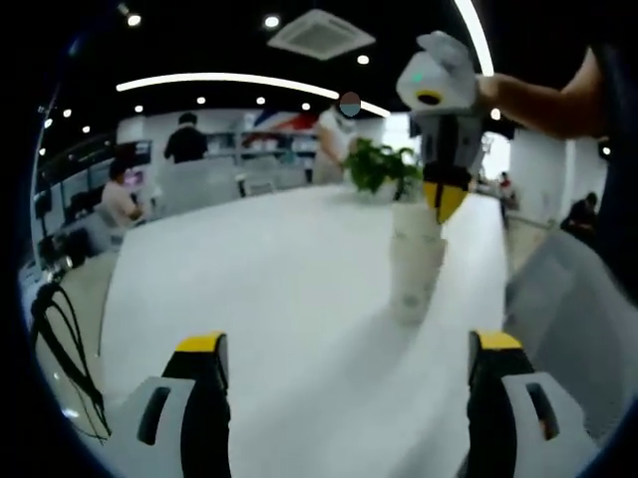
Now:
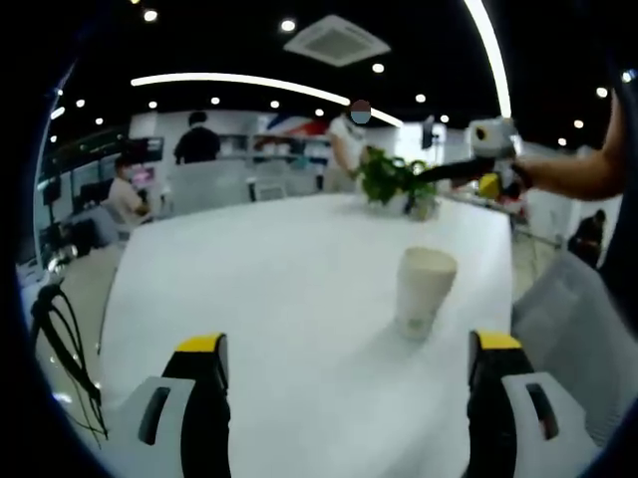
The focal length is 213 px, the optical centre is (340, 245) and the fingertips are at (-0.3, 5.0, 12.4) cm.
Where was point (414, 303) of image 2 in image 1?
[407, 280]
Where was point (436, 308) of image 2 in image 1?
[429, 285]
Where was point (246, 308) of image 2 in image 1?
[242, 302]
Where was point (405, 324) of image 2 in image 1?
[399, 303]
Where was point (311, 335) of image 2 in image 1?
[306, 324]
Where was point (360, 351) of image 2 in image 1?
[355, 340]
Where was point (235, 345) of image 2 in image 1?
[234, 343]
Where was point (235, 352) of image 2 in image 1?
[235, 351]
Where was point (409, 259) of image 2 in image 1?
[398, 238]
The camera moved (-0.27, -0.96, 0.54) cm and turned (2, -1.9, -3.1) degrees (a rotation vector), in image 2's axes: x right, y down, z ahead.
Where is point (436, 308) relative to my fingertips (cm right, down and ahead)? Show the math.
Same point in image 1: (429, 285)
Lens distortion: small
Corrected for the turn = (429, 285) rotated by (-2, 1.9, 3.1) degrees = (436, 298)
Parallax in y = 298 − 308 = -10 px
Pixels from centre = 298 − 245 = 53 px
Depth = (focal length × move down − pixels from centre × move ahead) / parallax = (213 × (-0.96) − 53 × 0.54) / (-10) = (-204.48 − 28.62) / (-10) = -233.1 / (-10) = 23.3 cm
Right of the camera ≈ 11.7 cm
Down from the camera ≈ 7.7 cm
Offset = (right, down, depth) − fingertips = (11.7, 7.7, 23.3) − (-0.3, 5.0, 12.4) = (12.0, 2.7, 10.9) cm
Would the fingertips close on that exact spot? no
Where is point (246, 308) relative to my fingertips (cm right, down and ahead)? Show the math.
Same point in image 1: (242, 302)
Lens distortion: small
Corrected for the turn = (242, 302) rotated by (-2, 1.9, 3.1) degrees = (246, 304)
Parallax in y = 304 − 308 = -4 px, too small to triangulate
Estimated depth ≈ 29.8 cm
Right of the camera ≈ -14.5 cm
Down from the camera ≈ 9.8 cm
Offset = (right, down, depth) − fingertips = (-14.5, 9.8, 29.8) − (-0.3, 5.0, 12.4) = (-14.2, 4.8, 17.4) cm
Would the fingertips close on that exact spot? no
